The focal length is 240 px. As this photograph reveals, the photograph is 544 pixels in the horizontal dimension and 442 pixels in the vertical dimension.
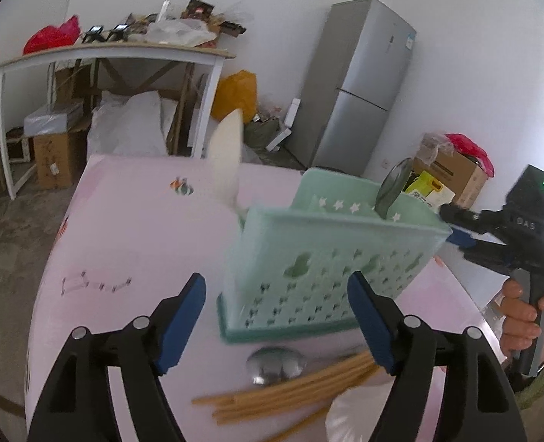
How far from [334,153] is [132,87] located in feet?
5.67

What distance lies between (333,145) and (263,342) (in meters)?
1.86

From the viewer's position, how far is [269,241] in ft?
0.40

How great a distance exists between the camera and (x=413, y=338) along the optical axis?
0.06m

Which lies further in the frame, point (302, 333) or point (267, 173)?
point (267, 173)

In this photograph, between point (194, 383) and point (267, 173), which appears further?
point (267, 173)

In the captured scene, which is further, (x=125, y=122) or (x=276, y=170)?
(x=125, y=122)

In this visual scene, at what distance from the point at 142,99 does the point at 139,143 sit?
261mm

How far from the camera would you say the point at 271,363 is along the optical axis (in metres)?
0.18

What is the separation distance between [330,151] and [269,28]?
1.25 m

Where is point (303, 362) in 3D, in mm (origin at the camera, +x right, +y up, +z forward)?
(29, -130, 187)

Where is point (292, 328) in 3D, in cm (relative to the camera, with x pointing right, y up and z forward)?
(1.8, -9.7, 19.6)

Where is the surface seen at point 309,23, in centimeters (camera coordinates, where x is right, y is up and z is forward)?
(32.9, 180.6, 156.7)

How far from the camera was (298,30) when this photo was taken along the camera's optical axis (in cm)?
160.0

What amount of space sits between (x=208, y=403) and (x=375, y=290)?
169 mm

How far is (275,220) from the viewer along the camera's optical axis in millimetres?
113

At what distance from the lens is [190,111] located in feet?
4.78

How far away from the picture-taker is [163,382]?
0.445 feet

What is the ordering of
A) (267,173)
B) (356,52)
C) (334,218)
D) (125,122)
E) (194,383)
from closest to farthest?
(334,218)
(194,383)
(267,173)
(125,122)
(356,52)

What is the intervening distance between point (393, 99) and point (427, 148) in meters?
0.78

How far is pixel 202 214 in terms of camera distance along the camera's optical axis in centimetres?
32.0

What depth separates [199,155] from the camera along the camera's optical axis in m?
0.91

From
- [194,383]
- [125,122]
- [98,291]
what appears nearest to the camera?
[194,383]
